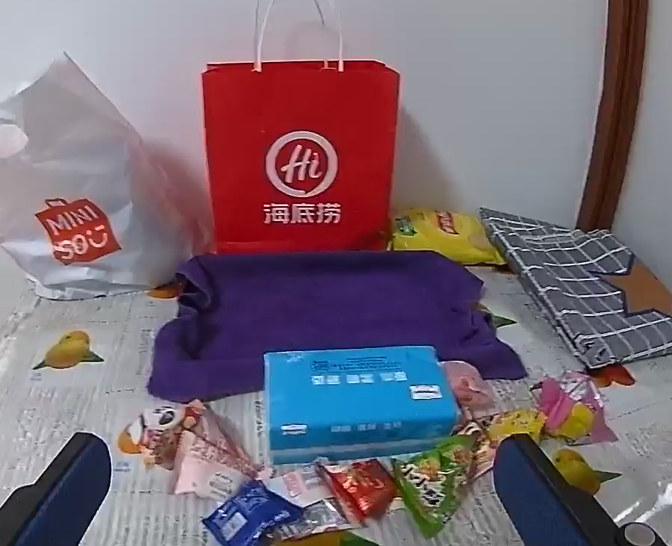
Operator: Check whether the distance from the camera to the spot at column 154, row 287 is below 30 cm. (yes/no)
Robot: No
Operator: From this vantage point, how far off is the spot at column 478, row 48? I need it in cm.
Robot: 63.0 cm
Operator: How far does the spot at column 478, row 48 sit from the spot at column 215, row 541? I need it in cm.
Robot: 71.7 cm
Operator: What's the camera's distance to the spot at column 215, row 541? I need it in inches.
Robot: 11.4 in
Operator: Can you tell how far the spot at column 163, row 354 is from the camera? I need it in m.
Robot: 0.415 m
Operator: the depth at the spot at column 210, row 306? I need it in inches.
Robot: 20.9 in
